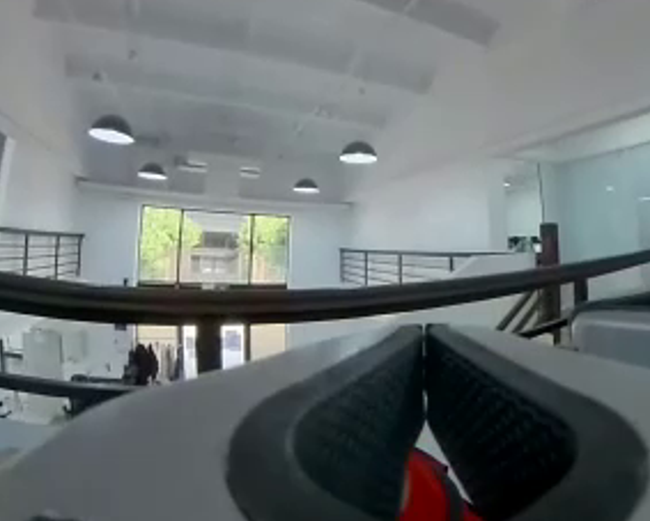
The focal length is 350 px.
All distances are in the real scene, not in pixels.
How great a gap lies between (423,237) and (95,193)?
7.135 m

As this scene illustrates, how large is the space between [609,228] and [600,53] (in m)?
2.961

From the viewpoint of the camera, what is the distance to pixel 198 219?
8.107 meters

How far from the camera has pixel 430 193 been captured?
17.717 ft

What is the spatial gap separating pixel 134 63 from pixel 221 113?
5.867ft

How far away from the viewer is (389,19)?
334.3 cm

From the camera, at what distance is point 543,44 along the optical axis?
2790 millimetres

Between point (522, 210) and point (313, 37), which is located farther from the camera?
point (522, 210)

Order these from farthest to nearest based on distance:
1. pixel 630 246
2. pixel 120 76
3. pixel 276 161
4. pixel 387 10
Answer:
pixel 276 161 → pixel 120 76 → pixel 630 246 → pixel 387 10

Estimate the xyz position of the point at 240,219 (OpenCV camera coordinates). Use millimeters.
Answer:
(-1992, -909, 8305)

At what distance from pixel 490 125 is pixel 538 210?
82.81 inches

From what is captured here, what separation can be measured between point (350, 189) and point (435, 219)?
9.881 feet

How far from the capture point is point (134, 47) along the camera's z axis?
4240mm

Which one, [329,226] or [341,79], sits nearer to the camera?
[341,79]

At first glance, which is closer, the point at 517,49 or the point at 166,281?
the point at 517,49

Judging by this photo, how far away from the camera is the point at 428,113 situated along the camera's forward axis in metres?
4.947

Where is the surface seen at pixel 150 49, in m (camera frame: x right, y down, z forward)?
(-2.701, -2.805, 4.338)

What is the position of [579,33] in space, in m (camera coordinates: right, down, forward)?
(2.543, -2.200, 2.334)

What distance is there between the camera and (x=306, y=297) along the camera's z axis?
910 mm

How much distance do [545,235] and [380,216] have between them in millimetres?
4084

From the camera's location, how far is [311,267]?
27.476 ft

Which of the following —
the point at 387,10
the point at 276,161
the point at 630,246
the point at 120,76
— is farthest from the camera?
the point at 276,161

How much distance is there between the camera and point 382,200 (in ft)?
22.743
